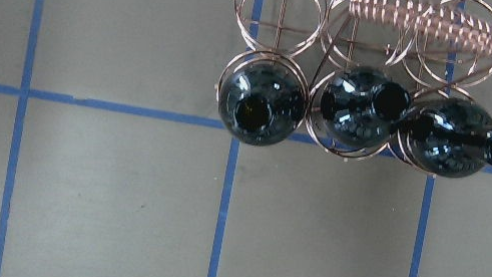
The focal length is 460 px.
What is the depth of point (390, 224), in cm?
55.5
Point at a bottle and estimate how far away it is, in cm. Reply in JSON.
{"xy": [451, 139], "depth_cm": 37.9}
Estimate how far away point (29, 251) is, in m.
0.53
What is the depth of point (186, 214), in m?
0.54
